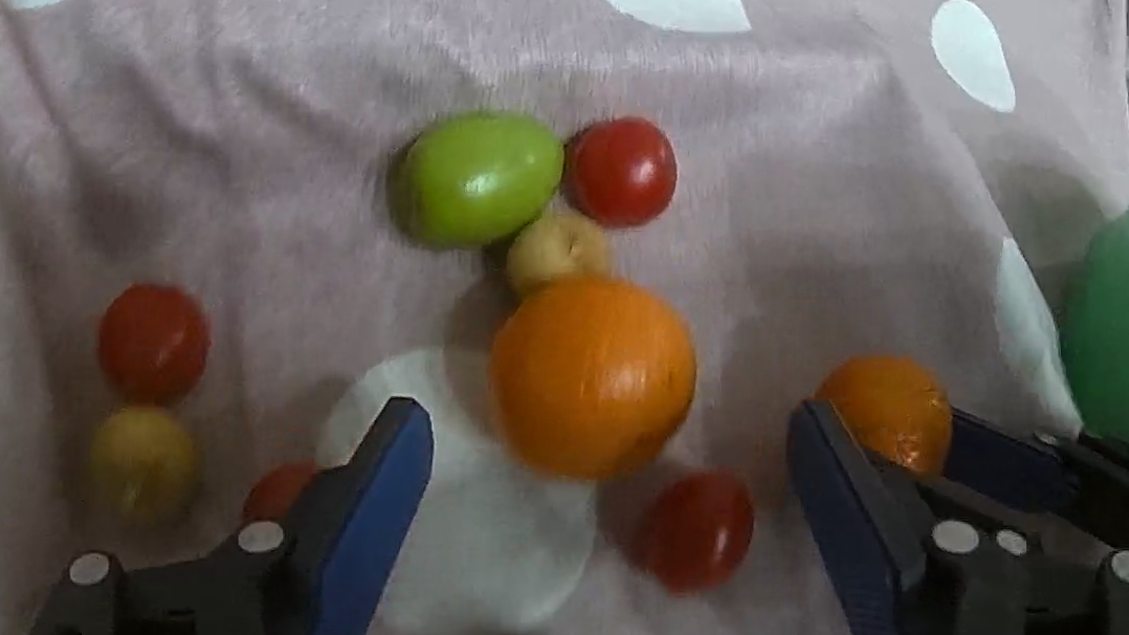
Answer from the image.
**Question:** The green fruit seen at <474, 177>: how wide? I need it in millimetres. Answer in a sentence.
**Answer:** In reality, the green fruit seen at <474, 177> is 40 millimeters wide.

**Question:** How far should the jaws open to grab the large orange seen at <592, 366>? I need it in millimetres. Answer in a sentence.
**Answer:** The true width of the large orange seen at <592, 366> is 42 millimeters.

**Question:** Which one's further back, the large orange seen at <592, 366> or the green fruit seen at <474, 177>? Answer in a sentence.
**Answer:** From the camera's viewpoint, the farther of the large orange seen at <592, 366> and the green fruit seen at <474, 177> is the green fruit.

**Question:** For this image, determine the depth of the small red tomato seen at <620, 168>. I need it in millimetres. Answer in a sentence.
**Answer:** The scene depth at the small red tomato seen at <620, 168> is 168 millimeters.

